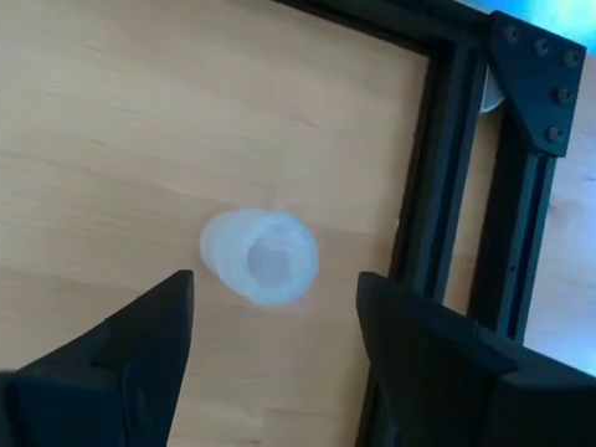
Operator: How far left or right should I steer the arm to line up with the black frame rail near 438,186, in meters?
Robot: Right: 0.09 meters.
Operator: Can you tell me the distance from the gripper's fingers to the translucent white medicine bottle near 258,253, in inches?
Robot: 1 inch.
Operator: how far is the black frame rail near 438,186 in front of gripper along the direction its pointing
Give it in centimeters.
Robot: 10 centimeters.
